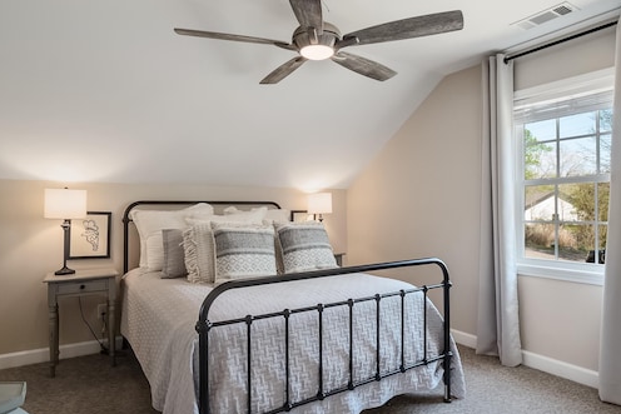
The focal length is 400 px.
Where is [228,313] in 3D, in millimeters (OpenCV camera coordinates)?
(-379, 493, 1835)

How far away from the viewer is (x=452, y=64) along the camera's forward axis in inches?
130

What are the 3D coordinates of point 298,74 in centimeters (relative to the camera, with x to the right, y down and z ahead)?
(-9, -101, 303)

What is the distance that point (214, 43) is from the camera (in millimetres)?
2621

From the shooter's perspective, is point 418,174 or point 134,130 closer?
point 134,130

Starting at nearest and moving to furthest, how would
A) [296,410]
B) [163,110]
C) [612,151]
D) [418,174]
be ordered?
[296,410]
[612,151]
[163,110]
[418,174]

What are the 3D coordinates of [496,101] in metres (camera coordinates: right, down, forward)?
(1.43, -0.81, 3.06)

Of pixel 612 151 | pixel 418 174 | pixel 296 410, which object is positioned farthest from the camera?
pixel 418 174

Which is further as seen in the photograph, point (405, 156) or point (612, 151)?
point (405, 156)

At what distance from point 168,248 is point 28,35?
5.06 feet

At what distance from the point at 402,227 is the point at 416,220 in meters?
0.19

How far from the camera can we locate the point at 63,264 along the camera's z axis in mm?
3099

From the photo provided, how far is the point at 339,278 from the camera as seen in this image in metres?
2.65

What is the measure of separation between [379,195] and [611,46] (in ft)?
7.45

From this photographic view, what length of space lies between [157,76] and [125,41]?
32cm

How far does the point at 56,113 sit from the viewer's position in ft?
8.80

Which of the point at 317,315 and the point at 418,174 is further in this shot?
the point at 418,174

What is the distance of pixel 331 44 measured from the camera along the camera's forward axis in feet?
6.69

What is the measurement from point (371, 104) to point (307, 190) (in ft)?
4.08

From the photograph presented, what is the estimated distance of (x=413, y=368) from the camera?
7.46 feet

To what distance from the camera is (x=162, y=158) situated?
10.9 feet

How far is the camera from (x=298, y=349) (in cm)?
189

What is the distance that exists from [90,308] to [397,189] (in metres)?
2.96
